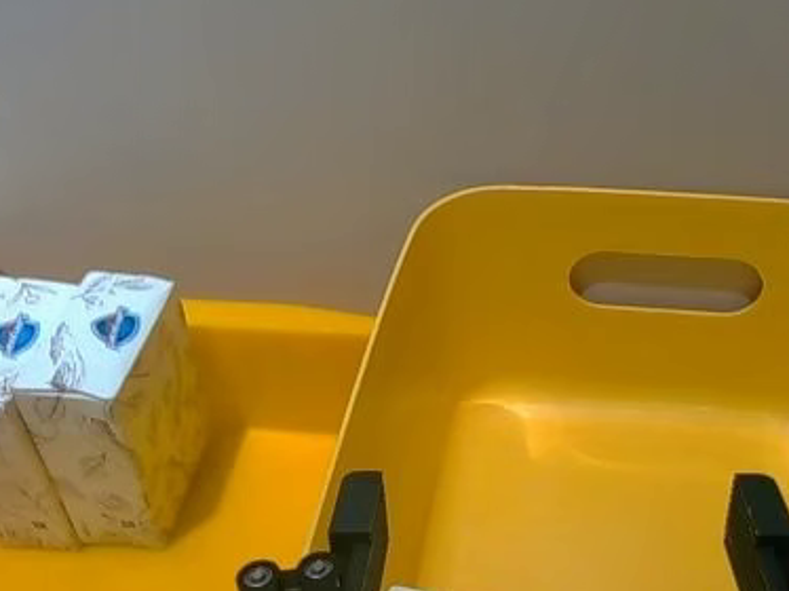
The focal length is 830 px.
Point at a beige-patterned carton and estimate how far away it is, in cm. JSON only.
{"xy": [112, 397], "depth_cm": 27.5}
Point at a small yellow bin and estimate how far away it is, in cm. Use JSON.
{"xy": [557, 437], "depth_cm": 38.8}
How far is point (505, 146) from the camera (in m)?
0.318
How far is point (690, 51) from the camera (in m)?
0.283
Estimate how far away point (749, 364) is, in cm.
37.6
